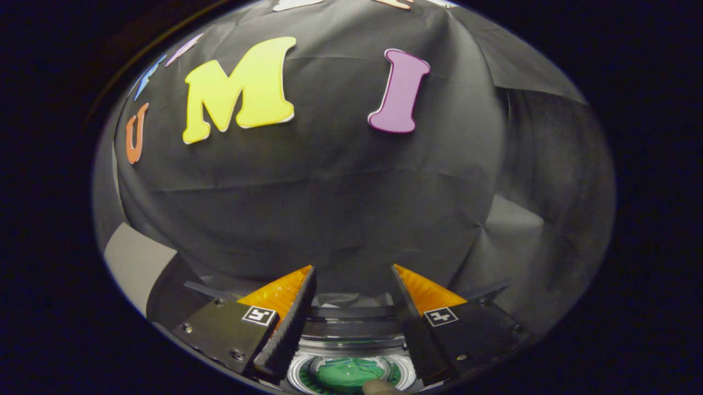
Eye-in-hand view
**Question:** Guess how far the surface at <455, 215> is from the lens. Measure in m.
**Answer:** 0.477

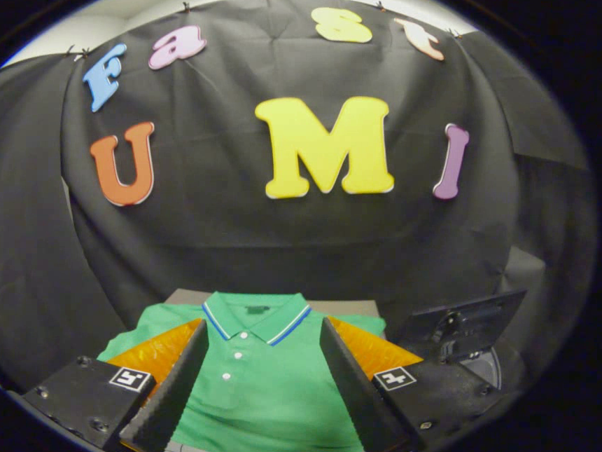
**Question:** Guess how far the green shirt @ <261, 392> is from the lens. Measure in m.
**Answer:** 0.159

